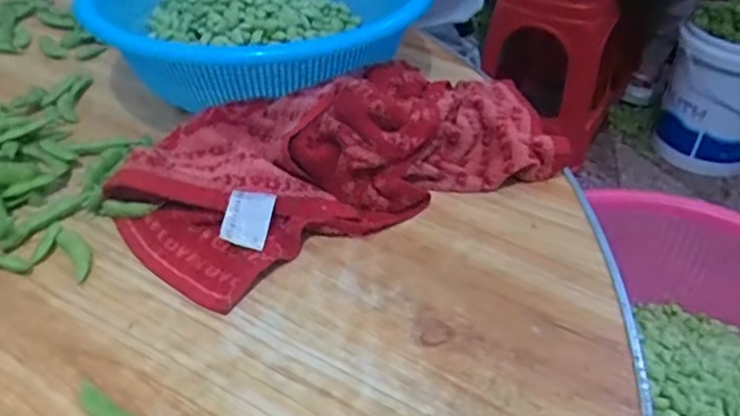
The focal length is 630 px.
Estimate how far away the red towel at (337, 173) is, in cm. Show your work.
Endpoints: (128, 247), (514, 87)
Actual size ≈ 29.9 cm
Size in pixels = sqrt((514 - 128)^2 + (247 - 87)^2) = 418 px
Distance = focal length * actual size / size in pixels = 630 * 29.9 / 418 = 45.1 cm
